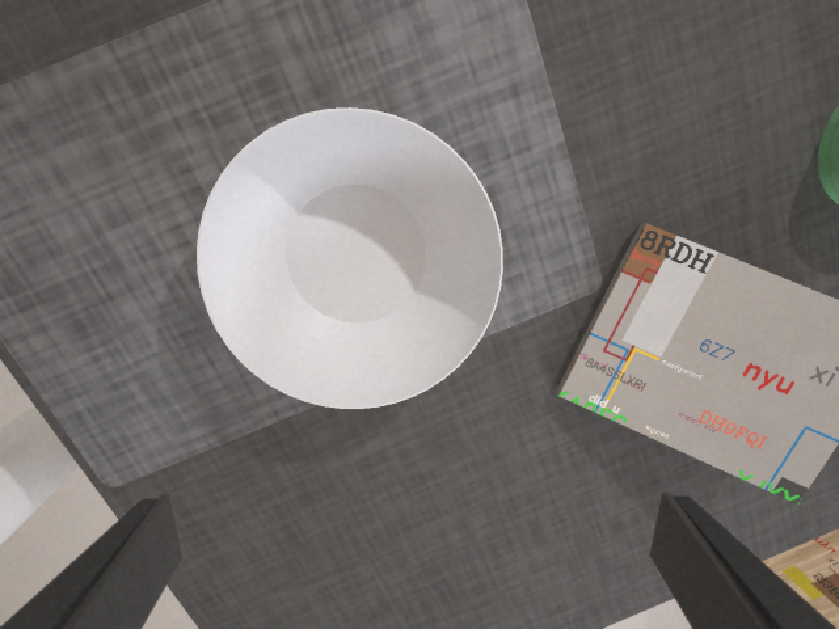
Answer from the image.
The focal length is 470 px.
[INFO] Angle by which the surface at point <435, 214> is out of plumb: 44 degrees
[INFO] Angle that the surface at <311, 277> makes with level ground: 0 degrees
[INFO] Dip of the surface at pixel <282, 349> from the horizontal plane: 56 degrees
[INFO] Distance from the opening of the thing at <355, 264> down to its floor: 5.8cm
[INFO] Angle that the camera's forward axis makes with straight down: 17 degrees
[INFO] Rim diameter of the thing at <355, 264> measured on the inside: 17.2cm
